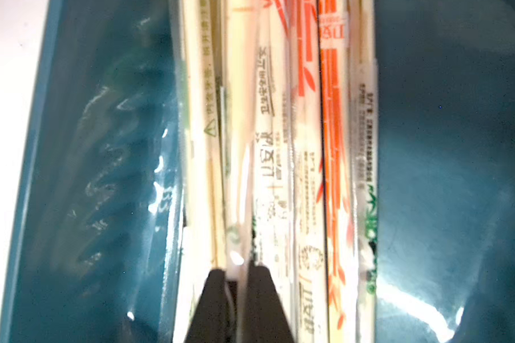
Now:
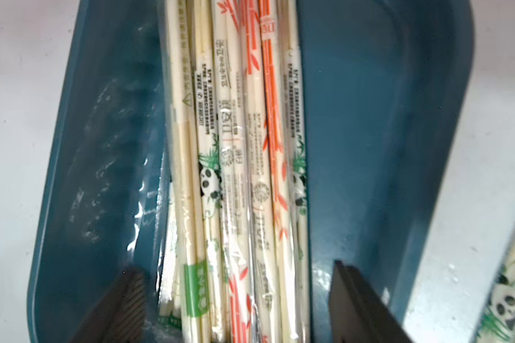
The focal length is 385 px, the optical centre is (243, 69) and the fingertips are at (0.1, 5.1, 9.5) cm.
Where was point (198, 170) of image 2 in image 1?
[223, 223]
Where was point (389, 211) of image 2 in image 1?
[509, 312]
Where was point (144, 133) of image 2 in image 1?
[150, 161]
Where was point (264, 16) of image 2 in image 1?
[326, 14]
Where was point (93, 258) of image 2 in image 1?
[82, 320]
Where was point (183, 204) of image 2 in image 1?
[202, 264]
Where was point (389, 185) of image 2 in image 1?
[511, 270]
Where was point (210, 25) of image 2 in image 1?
[246, 23]
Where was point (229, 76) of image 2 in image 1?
[272, 98]
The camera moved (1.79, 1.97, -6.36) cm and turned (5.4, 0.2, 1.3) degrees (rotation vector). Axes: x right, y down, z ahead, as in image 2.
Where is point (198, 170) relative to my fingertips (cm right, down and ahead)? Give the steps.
In image 1: (223, 223)
Lens distortion: small
Corrected for the turn = (223, 223) rotated by (-5.4, -0.2, -1.3) degrees = (225, 267)
Disparity in y = 267 - 170 = 97 px
Pixels from centre = 267 - 69 = 198 px
Depth = (focal length * move down - pixels from centre * move ahead) / disparity = (385 * 1.97 - 198 * (-6.36)) / 97 = (758.45 - (-1259.28)) / 97 = 2017.73 / 97 = 20.8 cm
Right of the camera: about -2.4 cm
Down from the camera: about 5.1 cm
From the fingertips = (right, down, depth) - fingertips = (-2.4, 5.1, 20.8) - (0.1, 5.1, 9.5) = (-2.5, 0.0, 11.3) cm
Between the fingers? no
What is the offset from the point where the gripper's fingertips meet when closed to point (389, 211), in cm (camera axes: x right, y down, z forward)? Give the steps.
In image 1: (509, 312)
Lens distortion: small
Corrected for the turn = (509, 312) rotated by (-5.4, -0.2, -1.3) degrees = (531, 359)
Disparity in y = 359 - 211 = 148 px
Pixels from centre = 359 - 69 = 290 px
Depth = (focal length * move down - pixels from centre * move ahead) / disparity = (385 * 1.97 - 290 * (-6.36)) / 148 = (758.45 - (-1844.4)) / 148 = 2602.85 / 148 = 17.6 cm
Right of the camera: about 6.7 cm
Down from the camera: about 6.1 cm
From the fingertips = (right, down, depth) - fingertips = (6.7, 6.1, 17.6) - (0.1, 5.1, 9.5) = (6.6, 1.0, 8.1) cm
Between the fingers? no
